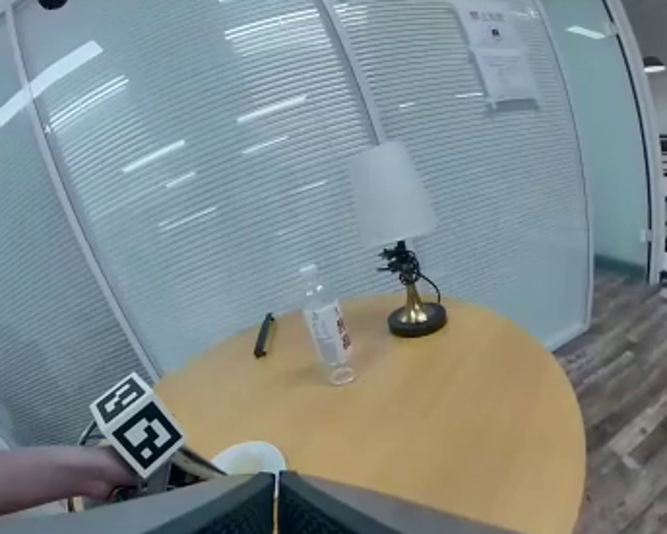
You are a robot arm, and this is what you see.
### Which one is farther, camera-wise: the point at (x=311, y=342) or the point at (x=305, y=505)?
the point at (x=311, y=342)

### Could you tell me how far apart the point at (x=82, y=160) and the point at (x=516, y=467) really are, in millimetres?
1406 mm

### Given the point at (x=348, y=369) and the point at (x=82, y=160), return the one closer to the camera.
the point at (x=348, y=369)

